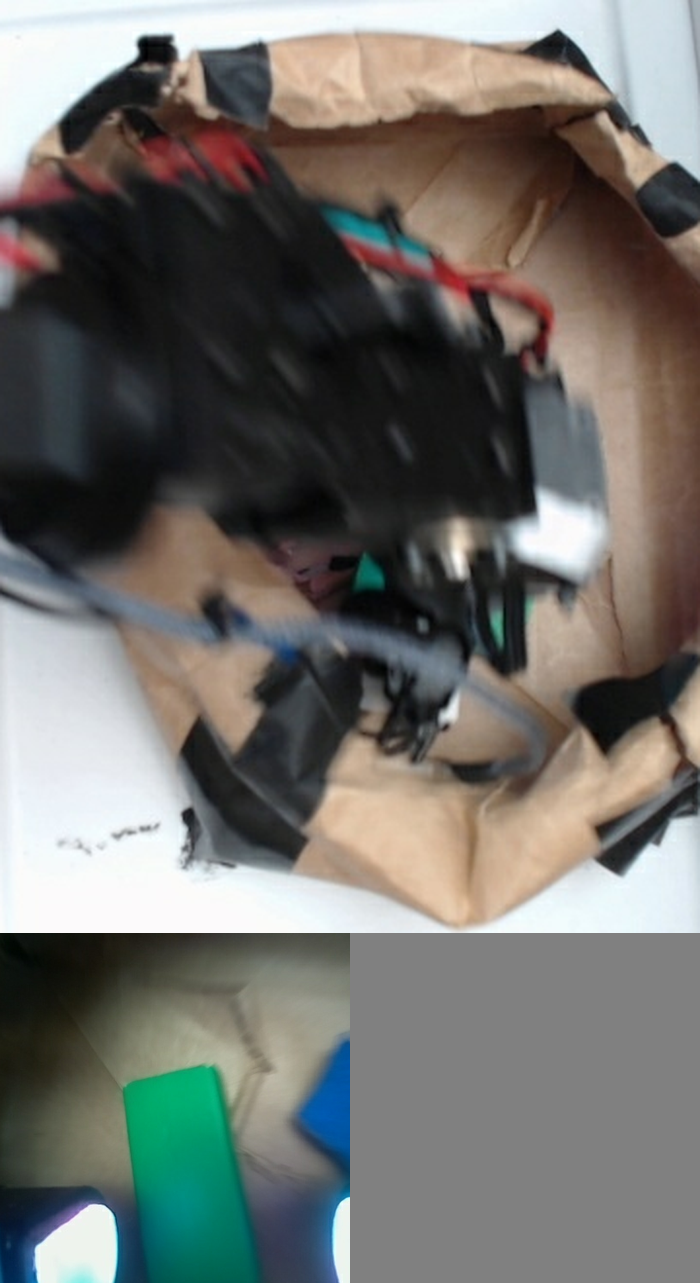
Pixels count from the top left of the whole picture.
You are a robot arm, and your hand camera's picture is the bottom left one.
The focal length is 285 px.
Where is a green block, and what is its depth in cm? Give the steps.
Location: (187, 1180)
Endpoints: (136, 1198), (240, 1180)
Apparent size = √((240 - 136)² + (1198 - 1180)²) = 106 px
True size ≈ 2.9 cm
Distance = focal length × true size / apparent size = 285 × 2.9 / 106 = 7.8 cm
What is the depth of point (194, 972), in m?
0.098
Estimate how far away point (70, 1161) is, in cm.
10.0
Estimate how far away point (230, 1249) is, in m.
0.073
